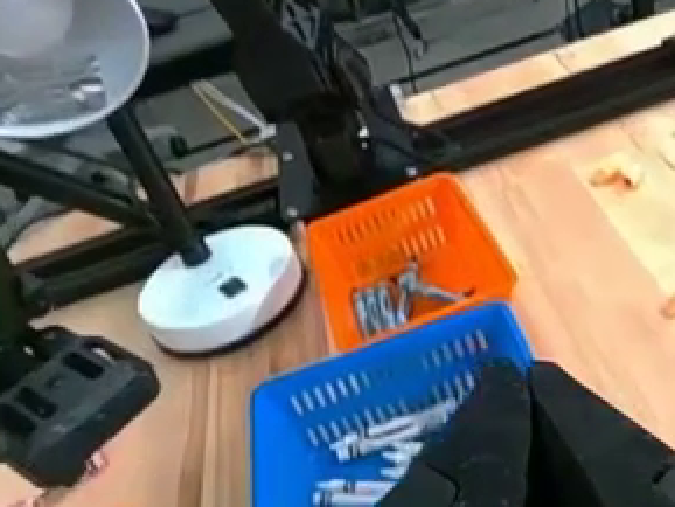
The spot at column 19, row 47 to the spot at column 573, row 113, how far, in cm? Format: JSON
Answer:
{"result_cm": 43}
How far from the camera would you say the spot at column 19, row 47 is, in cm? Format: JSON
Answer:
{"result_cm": 46}
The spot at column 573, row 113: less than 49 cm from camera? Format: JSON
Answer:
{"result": false}
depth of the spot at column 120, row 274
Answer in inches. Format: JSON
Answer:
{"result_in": 27}
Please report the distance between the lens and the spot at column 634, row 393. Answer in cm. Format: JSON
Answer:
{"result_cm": 41}
